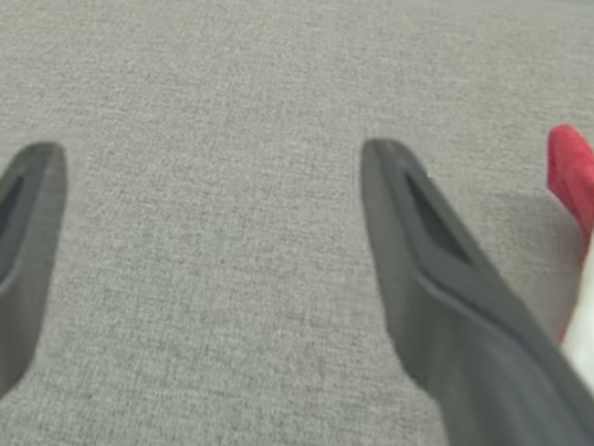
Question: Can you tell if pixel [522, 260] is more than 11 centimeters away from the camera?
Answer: Yes.

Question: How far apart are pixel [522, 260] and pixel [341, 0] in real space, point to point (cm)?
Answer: 20 centimeters.

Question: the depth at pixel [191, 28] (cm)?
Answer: 36 centimeters.

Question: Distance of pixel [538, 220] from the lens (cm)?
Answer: 28 centimeters.

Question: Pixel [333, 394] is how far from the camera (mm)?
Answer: 221 millimeters.

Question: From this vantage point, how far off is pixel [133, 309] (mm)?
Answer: 232 millimeters.

